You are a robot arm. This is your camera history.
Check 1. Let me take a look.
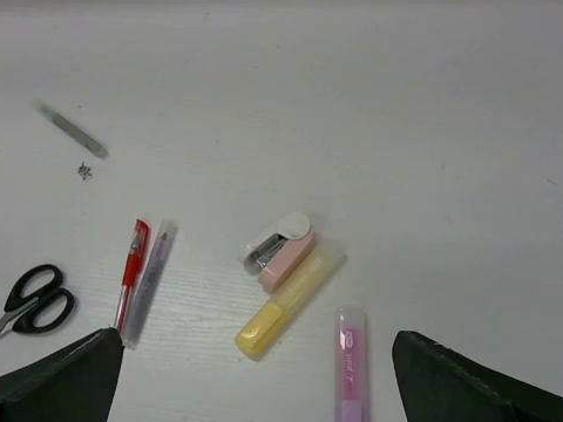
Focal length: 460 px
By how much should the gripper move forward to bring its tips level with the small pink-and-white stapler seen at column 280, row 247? 18.6 cm
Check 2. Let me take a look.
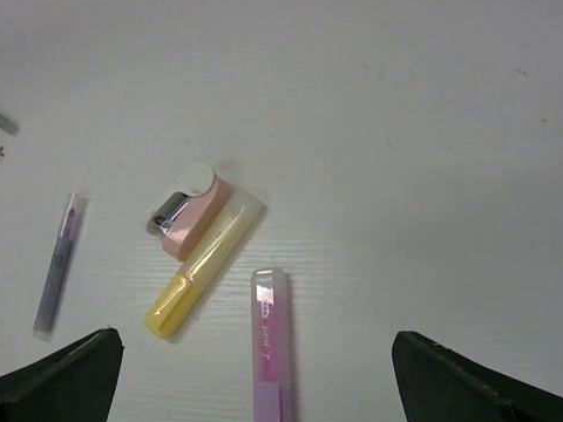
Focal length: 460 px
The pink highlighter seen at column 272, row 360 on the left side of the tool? No
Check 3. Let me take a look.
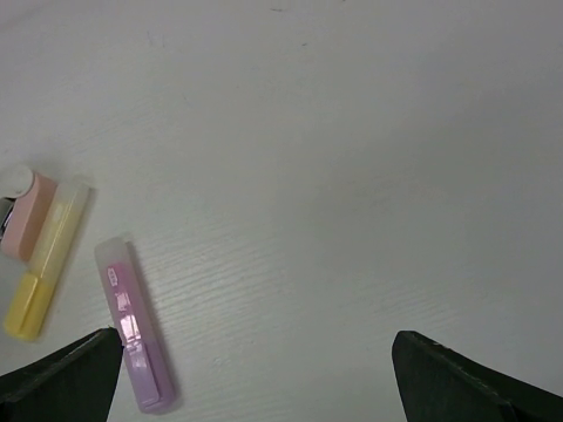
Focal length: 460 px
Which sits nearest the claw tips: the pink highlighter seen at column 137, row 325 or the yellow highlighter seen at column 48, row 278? The pink highlighter
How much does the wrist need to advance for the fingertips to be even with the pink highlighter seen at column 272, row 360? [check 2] 6.5 cm
